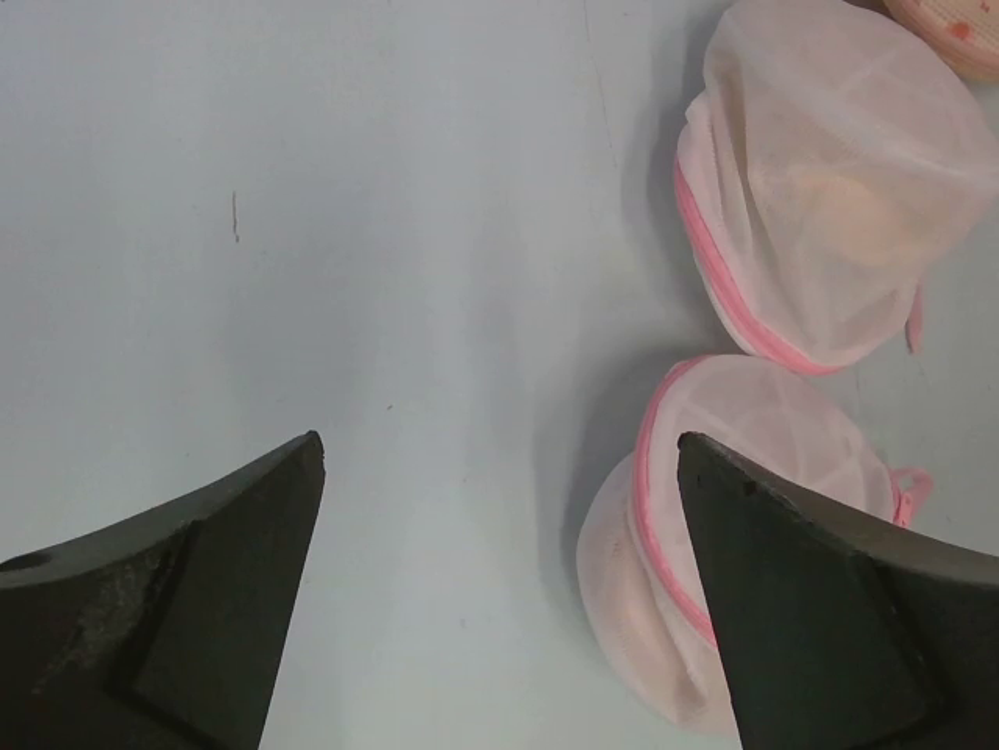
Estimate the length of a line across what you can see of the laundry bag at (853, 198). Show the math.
Physical span ≈ 15.5 cm
Edge pixels: (683, 132), (959, 240)
Span in pixels = √((959 - 683)² + (240 - 132)²) = 296 px
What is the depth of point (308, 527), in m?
0.139
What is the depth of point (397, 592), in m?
0.325
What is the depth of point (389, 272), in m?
0.320
